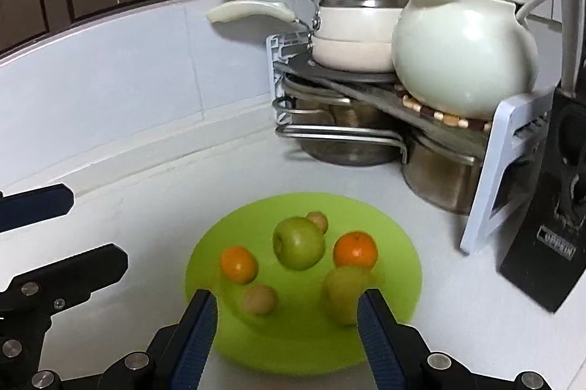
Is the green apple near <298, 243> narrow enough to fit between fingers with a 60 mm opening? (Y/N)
Y
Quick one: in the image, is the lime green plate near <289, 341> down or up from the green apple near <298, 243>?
Down
